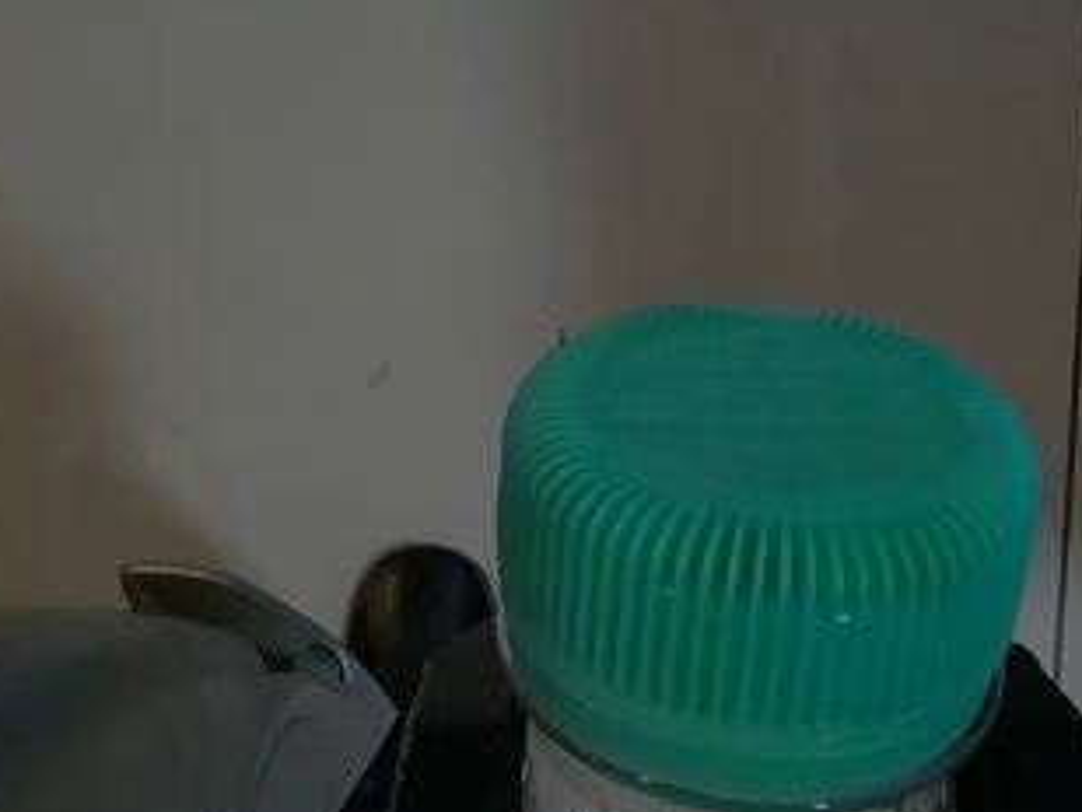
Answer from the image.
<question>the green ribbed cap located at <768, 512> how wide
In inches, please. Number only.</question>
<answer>1.0</answer>
